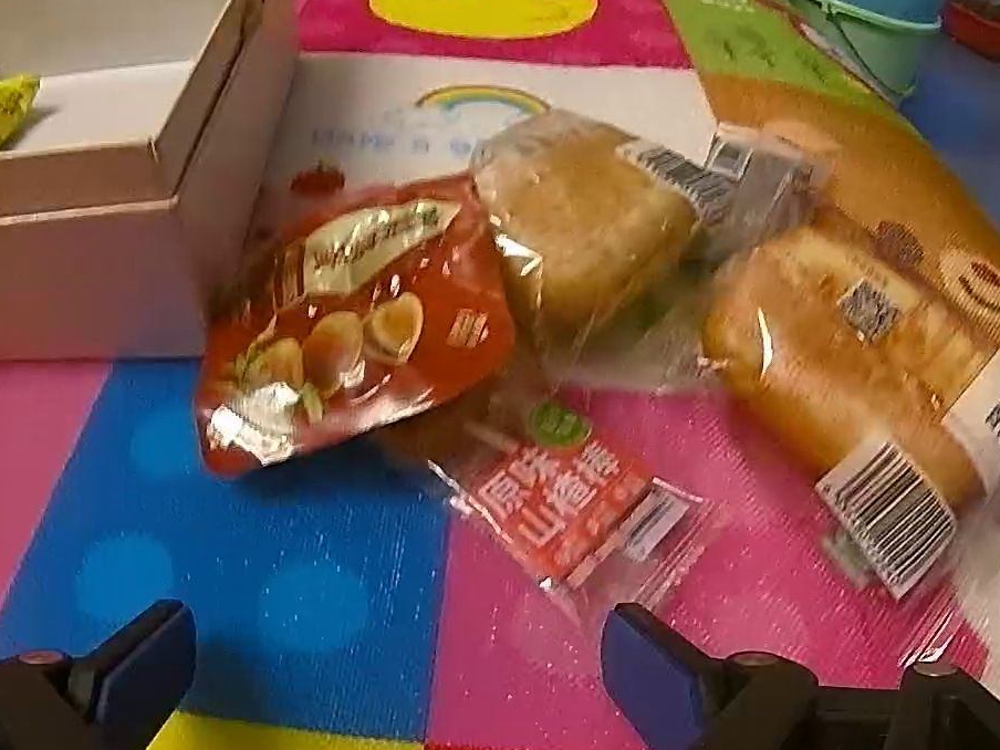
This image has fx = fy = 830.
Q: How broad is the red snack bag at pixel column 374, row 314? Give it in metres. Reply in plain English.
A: The width across the red snack bag at pixel column 374, row 314 works out to 0.074 m.
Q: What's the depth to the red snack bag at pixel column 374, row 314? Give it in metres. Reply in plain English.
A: The range from the camera to the red snack bag at pixel column 374, row 314 is 0.184 m.
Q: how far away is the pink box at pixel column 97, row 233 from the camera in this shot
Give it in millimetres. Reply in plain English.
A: In this image, the depth of the pink box at pixel column 97, row 233 is roughly 182 mm.
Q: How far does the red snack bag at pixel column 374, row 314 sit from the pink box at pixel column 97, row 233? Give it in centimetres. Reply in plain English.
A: The straight-line distance between the pink box at pixel column 97, row 233 and the red snack bag at pixel column 374, row 314 is 6.8 cm.
